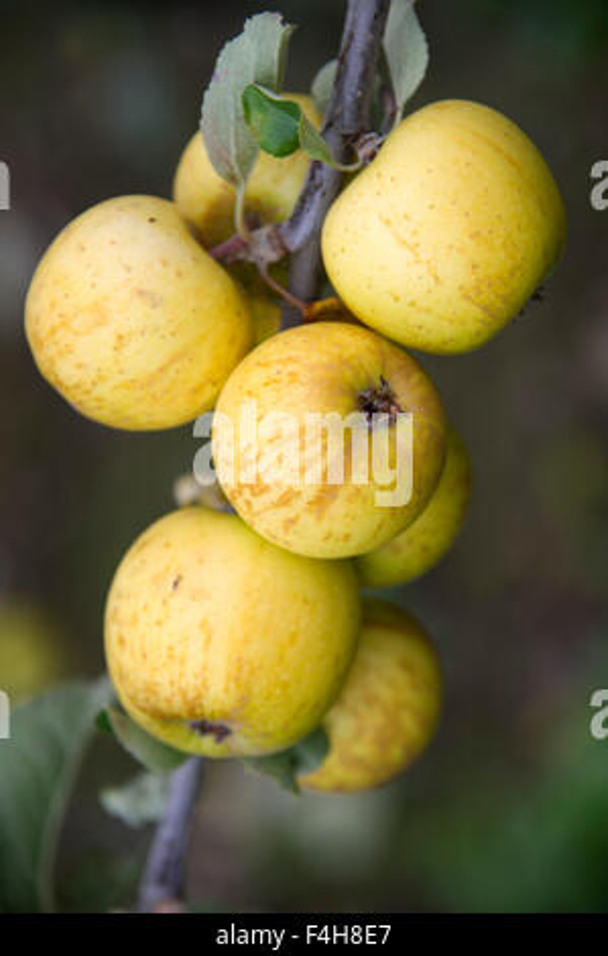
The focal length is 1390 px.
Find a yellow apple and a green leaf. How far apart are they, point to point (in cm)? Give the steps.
Yellow apple: at (226, 635), depth ≈ 34.7 cm
Green leaf: at (230, 86), depth ≈ 33.9 cm
Offset across the image ≈ 13.5 cm
Depth offset = 34.7 − 33.9 = 0.8 cm
Straight-line distance = √(offset across the image² + depth offset²) = √(13.5² + 0.8²) = 13.5 cm
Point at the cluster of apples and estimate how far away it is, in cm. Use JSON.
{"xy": [222, 348], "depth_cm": 35.2}
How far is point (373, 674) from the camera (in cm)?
41.9
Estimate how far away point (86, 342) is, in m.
0.34
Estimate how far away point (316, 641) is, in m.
0.35
